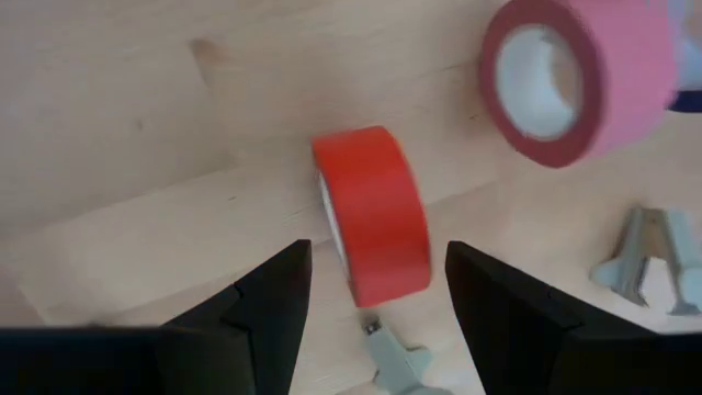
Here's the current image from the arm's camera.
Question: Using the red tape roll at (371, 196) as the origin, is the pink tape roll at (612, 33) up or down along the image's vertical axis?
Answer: Up

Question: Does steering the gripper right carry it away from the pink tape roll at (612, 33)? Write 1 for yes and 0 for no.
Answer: 0

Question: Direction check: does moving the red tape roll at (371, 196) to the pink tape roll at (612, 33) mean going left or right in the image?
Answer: Right

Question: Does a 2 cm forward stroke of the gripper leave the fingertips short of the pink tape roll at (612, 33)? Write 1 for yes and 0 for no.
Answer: 0

